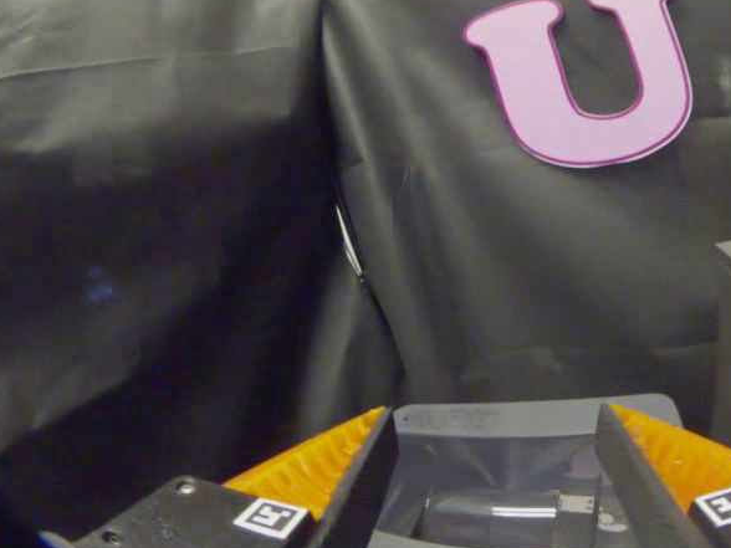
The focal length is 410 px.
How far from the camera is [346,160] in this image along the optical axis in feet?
1.10

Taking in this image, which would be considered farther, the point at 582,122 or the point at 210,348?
the point at 210,348

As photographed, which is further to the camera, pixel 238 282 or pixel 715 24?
pixel 238 282

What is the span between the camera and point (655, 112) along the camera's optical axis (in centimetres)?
19.8

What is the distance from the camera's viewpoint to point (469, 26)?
0.25m

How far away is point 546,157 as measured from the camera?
9.90 inches

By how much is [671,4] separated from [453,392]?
1.330 ft

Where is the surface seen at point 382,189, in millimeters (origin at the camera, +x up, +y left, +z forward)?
(76, -11, 319)

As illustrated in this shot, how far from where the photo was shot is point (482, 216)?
0.944 ft

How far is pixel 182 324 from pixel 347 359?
149 millimetres

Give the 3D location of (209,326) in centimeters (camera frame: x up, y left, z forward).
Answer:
(-4.7, 12.8, 30.9)

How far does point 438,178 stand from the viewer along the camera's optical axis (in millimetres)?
296

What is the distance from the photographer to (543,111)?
241mm

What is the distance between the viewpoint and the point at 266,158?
32.2cm

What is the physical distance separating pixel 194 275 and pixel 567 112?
30.4 cm

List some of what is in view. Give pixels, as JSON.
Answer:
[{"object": "closed lid", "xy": [497, 491]}]

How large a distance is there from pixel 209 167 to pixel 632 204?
0.32m
